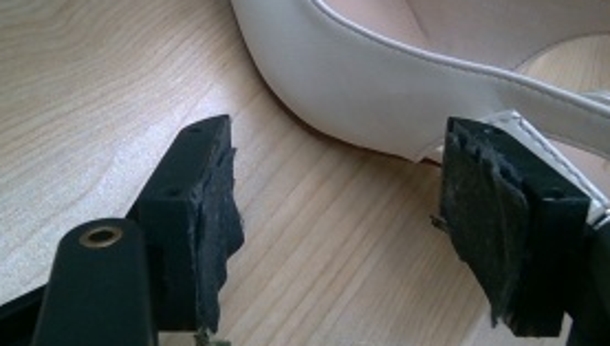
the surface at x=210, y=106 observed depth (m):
0.15
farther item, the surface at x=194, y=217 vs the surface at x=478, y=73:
surface at x=478, y=73
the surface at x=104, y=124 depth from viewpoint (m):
0.14
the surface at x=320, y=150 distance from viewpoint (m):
0.16
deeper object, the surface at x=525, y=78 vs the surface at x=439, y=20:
surface at x=439, y=20
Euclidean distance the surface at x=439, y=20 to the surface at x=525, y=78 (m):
0.09
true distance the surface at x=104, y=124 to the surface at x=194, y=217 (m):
0.08
